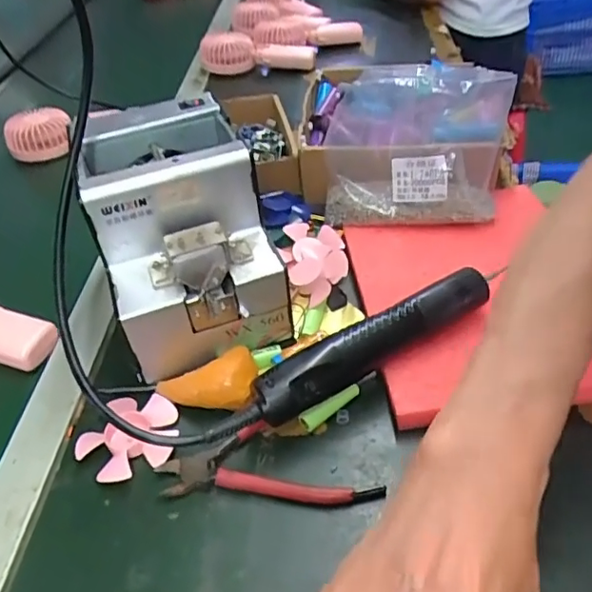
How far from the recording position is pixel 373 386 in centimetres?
42.1

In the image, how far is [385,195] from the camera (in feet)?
1.740

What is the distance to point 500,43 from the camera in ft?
3.692

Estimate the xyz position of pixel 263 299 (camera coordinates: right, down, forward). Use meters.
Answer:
(-0.025, 0.002, 0.419)

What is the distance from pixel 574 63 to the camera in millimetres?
1915

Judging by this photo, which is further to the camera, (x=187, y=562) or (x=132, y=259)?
(x=132, y=259)

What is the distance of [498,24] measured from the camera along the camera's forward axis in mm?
1023

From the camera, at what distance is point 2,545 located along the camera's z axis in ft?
1.163

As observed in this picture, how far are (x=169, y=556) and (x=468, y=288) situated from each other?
0.280 metres

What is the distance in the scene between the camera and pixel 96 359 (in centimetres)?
46.4

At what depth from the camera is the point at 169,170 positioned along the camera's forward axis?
0.395 meters

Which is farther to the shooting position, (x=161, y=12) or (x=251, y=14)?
(x=161, y=12)

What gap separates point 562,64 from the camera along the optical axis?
1.917 m

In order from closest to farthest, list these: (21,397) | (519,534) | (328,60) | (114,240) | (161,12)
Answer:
(519,534) < (114,240) < (21,397) < (328,60) < (161,12)

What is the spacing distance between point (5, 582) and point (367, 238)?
0.380 meters

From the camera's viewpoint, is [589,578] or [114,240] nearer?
[589,578]

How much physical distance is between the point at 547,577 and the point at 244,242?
0.296 m

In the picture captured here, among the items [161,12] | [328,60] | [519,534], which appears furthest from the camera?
[161,12]

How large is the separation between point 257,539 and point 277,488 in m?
0.032

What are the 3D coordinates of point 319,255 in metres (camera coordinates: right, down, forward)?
(0.021, -0.036, 0.502)

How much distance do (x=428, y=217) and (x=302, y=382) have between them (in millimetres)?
229

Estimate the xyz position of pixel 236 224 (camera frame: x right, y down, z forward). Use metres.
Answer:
(-0.047, -0.057, 0.444)

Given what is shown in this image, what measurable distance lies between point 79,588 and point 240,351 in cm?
18.1
